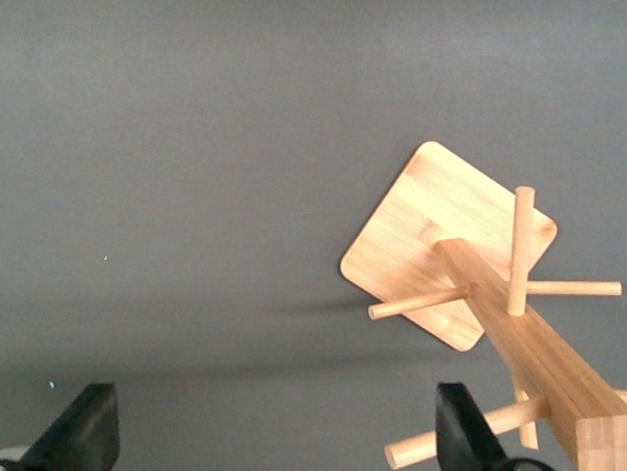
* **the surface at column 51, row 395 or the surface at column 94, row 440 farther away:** The surface at column 51, row 395
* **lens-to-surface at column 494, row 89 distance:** 52 centimetres
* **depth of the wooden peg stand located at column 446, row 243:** 52 centimetres
